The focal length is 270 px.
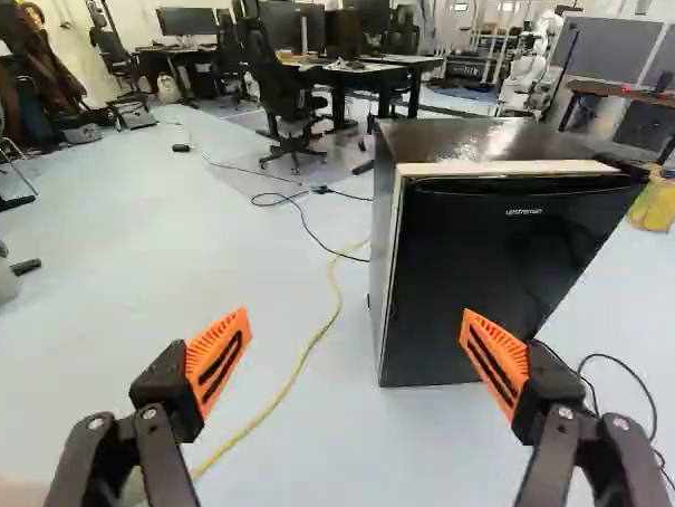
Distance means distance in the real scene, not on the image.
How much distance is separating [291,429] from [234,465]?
0.602 feet

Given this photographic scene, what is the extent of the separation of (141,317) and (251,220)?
2.900 ft

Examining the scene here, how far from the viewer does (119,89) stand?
17.903 feet

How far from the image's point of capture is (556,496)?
0.235 feet

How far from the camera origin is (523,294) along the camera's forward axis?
63.8 centimetres

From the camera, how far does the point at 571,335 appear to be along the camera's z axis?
42.66 inches

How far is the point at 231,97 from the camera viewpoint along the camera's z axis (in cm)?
539.3

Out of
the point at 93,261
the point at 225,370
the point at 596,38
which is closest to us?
the point at 225,370

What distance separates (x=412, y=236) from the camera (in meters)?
0.532

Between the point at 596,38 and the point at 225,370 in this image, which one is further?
the point at 596,38

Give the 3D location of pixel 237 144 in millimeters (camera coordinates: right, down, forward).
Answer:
(-1180, -1278, 3259)

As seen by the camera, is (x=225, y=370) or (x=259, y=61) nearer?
(x=225, y=370)

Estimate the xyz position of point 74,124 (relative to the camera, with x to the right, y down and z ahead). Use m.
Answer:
(-3.401, -1.665, 3.609)

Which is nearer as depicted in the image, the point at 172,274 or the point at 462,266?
the point at 462,266

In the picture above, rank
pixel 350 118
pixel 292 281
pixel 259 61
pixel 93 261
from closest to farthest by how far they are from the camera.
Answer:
1. pixel 292 281
2. pixel 93 261
3. pixel 259 61
4. pixel 350 118

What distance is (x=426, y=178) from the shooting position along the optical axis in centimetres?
47.5

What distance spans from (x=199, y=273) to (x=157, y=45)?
5708 mm

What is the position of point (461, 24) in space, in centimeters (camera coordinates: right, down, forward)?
(256.5, -475.6, 538.8)

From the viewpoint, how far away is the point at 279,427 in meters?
0.876

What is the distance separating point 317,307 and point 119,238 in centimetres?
145.7

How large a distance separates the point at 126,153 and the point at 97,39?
3.401 m

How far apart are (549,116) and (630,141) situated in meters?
0.798

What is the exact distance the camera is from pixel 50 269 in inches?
62.50
